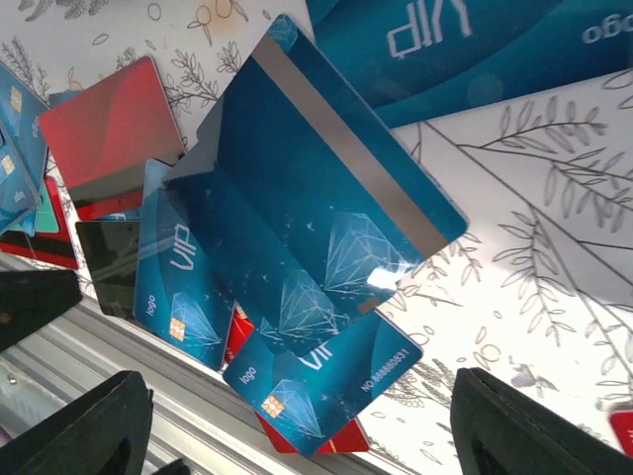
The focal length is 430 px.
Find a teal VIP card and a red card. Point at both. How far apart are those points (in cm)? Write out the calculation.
Teal VIP card: at (311, 391), depth ≈ 17.5 cm
Red card: at (110, 129), depth ≈ 18.2 cm
Difference across the image ≈ 14.0 cm
Depth difference = 18.2 - 17.5 = 0.7 cm
Straight-line distance = sqrt(difference across the image^2 + depth difference^2) = sqrt(14.0^2 + 0.7^2) = 14.0 cm
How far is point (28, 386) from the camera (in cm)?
32.2
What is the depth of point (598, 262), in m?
0.108
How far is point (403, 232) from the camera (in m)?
0.131
